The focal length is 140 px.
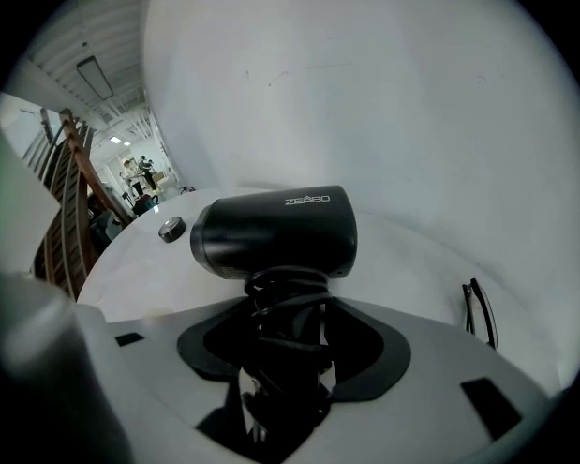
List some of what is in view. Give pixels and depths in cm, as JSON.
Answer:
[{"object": "black hair dryer", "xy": [273, 236], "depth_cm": 9.3}]

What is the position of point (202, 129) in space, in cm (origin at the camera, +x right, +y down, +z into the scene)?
(-34.8, -40.3, 43.4)

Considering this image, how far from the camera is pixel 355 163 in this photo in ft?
0.81

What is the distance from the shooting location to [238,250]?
96 mm

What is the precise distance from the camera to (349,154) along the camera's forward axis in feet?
0.79

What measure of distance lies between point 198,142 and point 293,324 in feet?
2.48

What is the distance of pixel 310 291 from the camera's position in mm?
87

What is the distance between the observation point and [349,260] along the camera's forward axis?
90mm

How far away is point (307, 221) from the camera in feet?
0.30

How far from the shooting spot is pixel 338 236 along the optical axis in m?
0.09

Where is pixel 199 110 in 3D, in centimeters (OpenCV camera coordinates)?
(-34.4, -45.5, 37.4)

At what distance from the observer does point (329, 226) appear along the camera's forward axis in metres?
0.09
